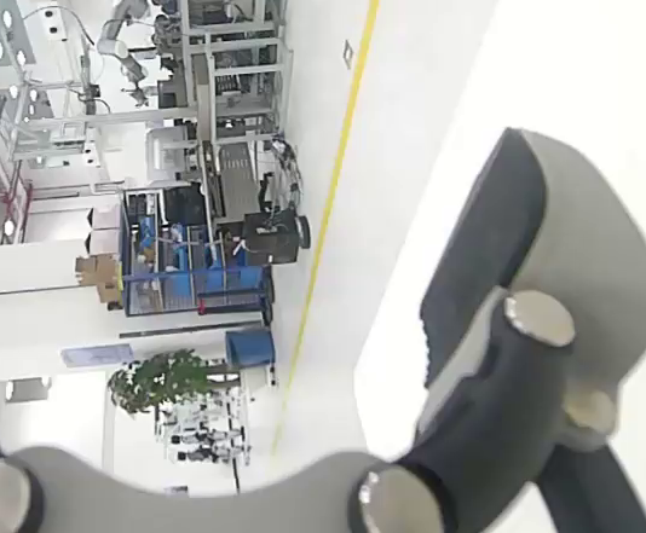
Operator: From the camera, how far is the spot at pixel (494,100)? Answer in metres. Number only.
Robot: 0.389
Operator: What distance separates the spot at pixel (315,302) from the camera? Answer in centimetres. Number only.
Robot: 445.6
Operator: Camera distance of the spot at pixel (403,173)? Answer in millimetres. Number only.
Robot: 2429
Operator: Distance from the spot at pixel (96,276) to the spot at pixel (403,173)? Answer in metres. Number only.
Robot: 4.002
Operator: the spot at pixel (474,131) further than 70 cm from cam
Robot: No
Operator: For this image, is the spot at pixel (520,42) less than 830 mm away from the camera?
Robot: Yes
